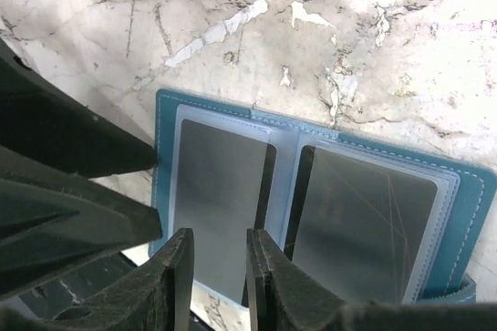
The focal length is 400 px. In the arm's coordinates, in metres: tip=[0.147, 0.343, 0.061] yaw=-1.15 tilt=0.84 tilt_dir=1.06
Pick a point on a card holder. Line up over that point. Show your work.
Card holder: pixel (371, 207)
Spot straight below the gripper: (272, 209)
Error right in the image ≈ 0.045 m
Error up in the image ≈ 0.008 m
Image right, in the arm's axes = (cos(yaw), sin(yaw)) = (cos(-1.15), sin(-1.15)) = (0.408, -0.913)
Image up, in the arm's axes = (-sin(yaw), cos(yaw)) = (0.913, 0.408)
Move = error right · image right + error up · image up = 0.045 · (0.408, -0.913) + 0.008 · (0.913, 0.408) = (0.026, -0.038) m
Goal = tip + move = (0.147, 0.343) + (0.026, -0.038) = (0.173, 0.305) m
Distance to move = √(0.026² + (-0.038)²) = 0.046 m
Lined up before the move (within 0.02 m)? 0.046 ≥ 0.02, so no
